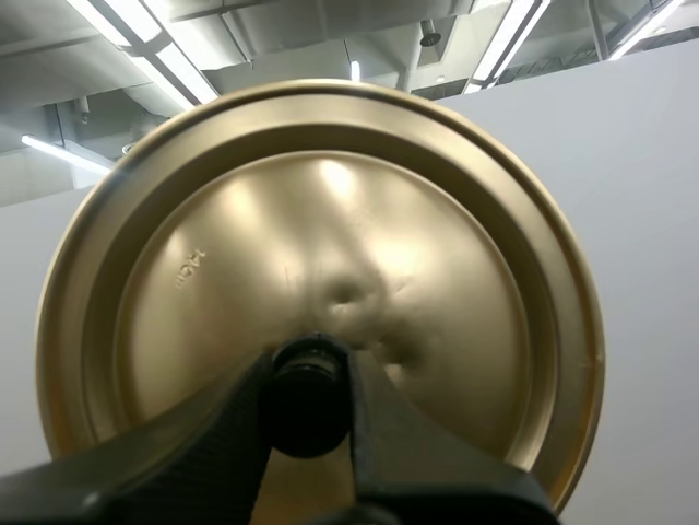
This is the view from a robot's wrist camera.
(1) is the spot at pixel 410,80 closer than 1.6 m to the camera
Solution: No
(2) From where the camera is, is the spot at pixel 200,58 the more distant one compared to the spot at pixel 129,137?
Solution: No
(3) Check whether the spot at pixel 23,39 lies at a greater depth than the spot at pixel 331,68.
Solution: No
